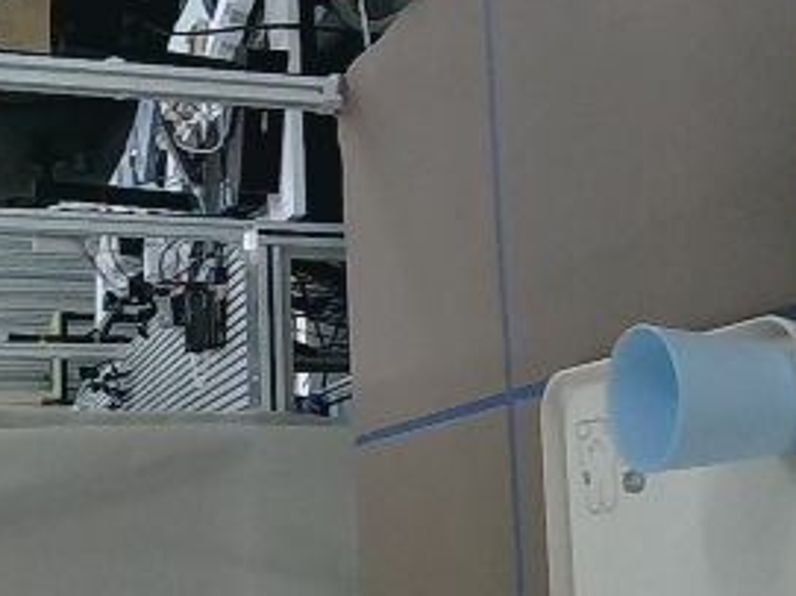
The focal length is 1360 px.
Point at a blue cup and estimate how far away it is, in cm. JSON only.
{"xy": [694, 400], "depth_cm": 67.6}
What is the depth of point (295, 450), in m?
1.976
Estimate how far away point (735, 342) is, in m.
0.711
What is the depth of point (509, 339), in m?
1.064
